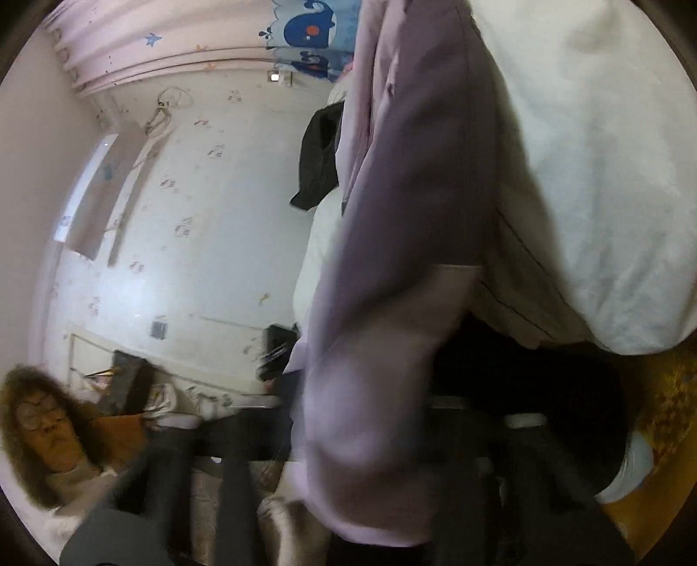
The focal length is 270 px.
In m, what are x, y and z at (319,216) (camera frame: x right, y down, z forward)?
(-0.102, -0.239, 0.910)

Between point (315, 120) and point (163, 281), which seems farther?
point (163, 281)

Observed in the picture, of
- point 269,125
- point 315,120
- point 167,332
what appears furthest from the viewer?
point 269,125

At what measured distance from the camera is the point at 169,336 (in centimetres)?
112.0

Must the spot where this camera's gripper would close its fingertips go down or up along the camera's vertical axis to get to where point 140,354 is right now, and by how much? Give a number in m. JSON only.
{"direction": "down", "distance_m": 0.326}

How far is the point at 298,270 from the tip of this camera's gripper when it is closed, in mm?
1153

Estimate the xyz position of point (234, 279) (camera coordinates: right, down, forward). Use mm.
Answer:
(-556, -30, 1225)

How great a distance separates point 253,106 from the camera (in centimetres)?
142.6

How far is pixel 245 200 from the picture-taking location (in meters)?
1.316

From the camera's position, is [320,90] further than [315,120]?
Yes

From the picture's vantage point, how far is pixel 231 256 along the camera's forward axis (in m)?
1.248

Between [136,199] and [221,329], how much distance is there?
1.058 m

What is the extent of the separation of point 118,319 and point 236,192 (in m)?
0.996

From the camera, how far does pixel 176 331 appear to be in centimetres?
113.3

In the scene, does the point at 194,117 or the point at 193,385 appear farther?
the point at 194,117

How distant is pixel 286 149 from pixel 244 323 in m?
0.994

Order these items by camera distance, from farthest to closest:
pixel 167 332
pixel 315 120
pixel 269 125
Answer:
pixel 269 125 > pixel 167 332 > pixel 315 120

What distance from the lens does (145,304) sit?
3.732ft

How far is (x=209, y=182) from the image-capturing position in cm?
132.2

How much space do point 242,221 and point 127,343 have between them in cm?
93.7

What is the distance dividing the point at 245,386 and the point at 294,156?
1242 mm

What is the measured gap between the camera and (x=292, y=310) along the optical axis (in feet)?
3.974

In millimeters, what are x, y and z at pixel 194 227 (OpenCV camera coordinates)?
(-837, -315, 1262)

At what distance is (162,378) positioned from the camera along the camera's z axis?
3.478 ft

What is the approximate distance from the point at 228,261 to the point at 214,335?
36.9 cm

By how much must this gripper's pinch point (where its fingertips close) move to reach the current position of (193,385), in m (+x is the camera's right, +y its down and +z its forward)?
(-0.753, 0.445, 0.953)
